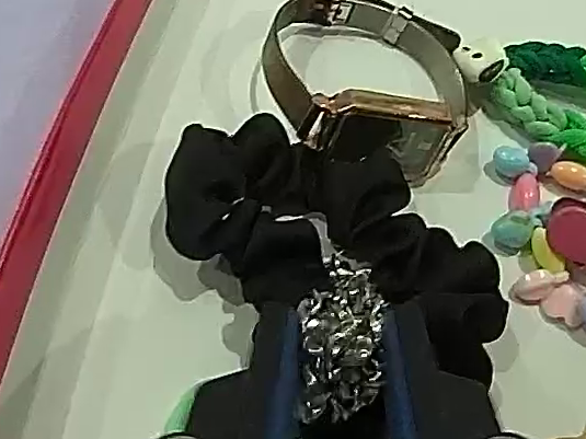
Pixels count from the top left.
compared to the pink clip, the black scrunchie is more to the left in this shot.
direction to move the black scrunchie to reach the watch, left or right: right
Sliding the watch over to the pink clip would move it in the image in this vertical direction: down.
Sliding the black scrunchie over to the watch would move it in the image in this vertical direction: up.
